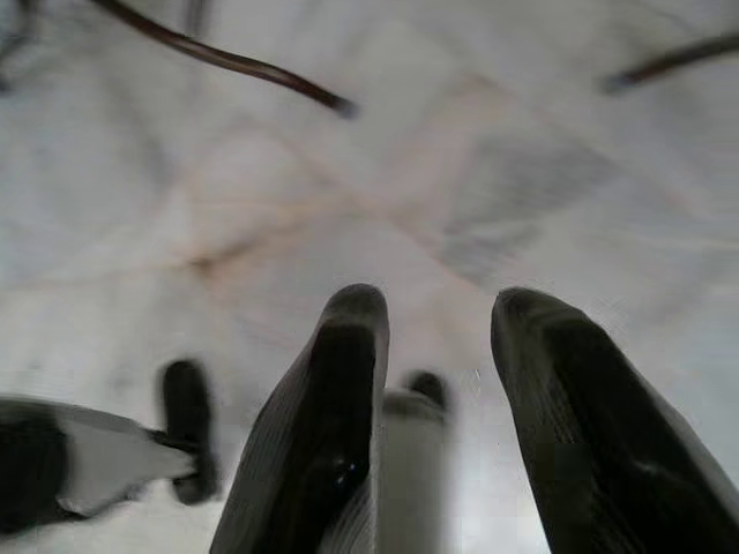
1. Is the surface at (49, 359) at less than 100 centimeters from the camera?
yes
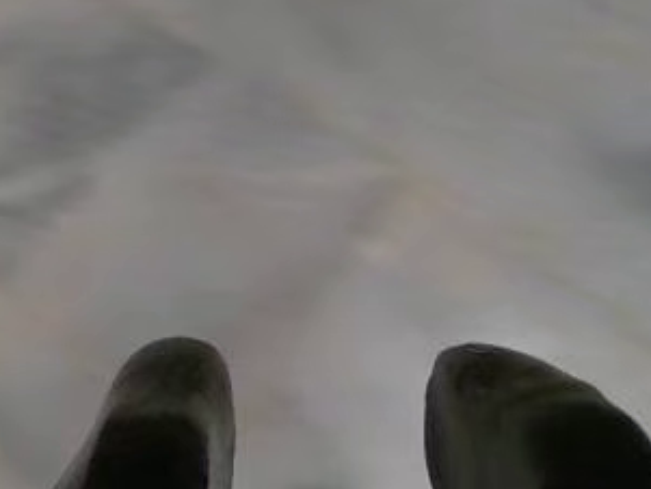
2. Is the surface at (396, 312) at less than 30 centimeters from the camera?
no
